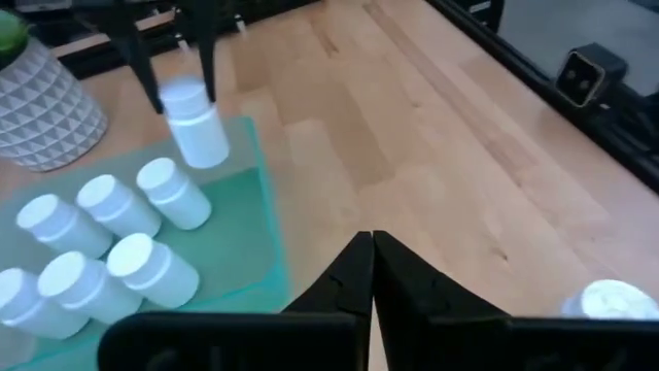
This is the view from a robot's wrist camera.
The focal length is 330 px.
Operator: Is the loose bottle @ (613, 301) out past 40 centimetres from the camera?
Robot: No.
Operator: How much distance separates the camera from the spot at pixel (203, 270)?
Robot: Close to 30.9 centimetres.
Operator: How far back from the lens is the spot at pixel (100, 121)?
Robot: That's 46.3 centimetres.
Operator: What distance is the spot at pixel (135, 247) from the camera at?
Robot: Roughly 25.0 centimetres from the viewpoint.
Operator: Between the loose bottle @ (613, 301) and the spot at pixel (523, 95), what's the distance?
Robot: Best guess: 26.8 centimetres.
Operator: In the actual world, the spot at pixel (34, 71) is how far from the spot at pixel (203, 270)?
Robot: Just about 31.3 centimetres.
